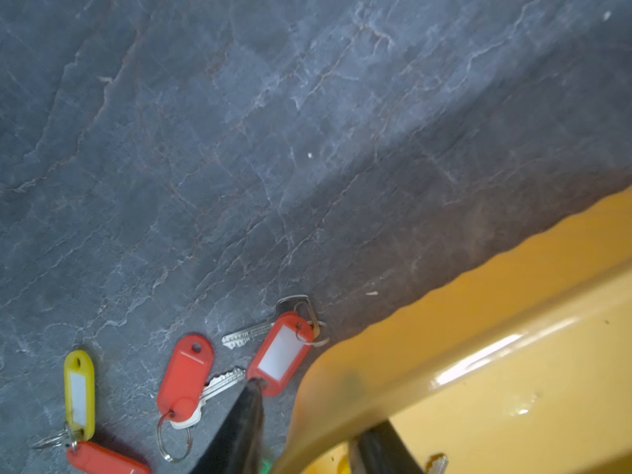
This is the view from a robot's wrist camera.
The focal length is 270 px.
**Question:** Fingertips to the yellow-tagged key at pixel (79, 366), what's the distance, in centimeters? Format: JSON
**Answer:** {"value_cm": 14.0}

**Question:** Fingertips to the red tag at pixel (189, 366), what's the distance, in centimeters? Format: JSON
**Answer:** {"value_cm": 8.1}

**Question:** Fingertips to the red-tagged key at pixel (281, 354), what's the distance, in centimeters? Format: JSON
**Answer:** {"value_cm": 4.6}

